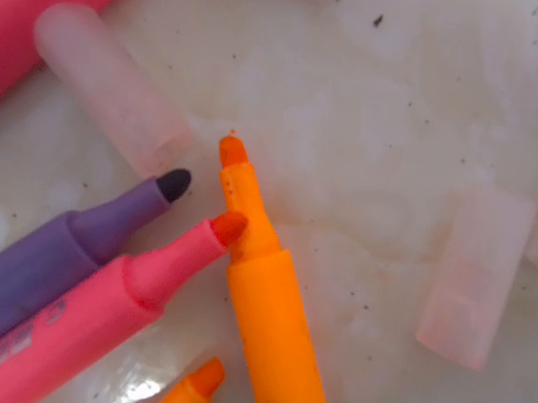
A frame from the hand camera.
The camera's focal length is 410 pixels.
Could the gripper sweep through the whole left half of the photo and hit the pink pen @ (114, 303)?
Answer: Yes
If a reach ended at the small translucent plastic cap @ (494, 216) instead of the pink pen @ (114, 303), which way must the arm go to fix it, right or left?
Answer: Left
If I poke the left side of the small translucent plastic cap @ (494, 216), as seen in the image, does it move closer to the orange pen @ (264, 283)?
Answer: No
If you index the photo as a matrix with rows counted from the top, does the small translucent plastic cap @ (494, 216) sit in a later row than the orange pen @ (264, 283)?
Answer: No
